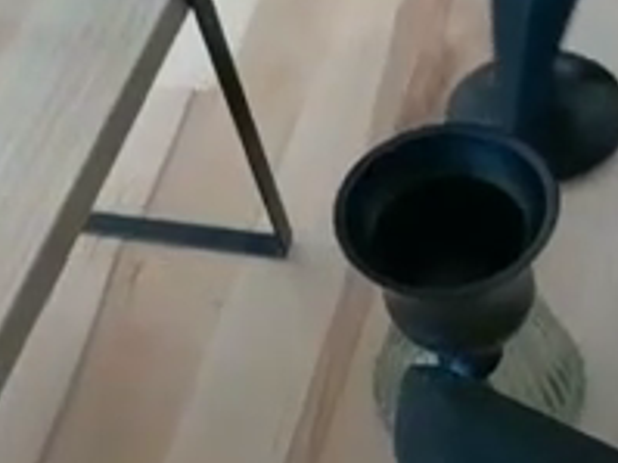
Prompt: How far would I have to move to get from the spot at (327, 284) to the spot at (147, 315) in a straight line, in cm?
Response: about 7.5 centimeters

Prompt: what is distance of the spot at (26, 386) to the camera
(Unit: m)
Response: about 0.402 meters

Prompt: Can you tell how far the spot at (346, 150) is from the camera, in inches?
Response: about 17.6 inches

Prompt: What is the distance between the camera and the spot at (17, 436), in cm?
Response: about 38.8 centimeters

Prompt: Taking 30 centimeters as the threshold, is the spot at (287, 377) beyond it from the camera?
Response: yes

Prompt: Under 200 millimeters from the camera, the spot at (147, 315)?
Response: no

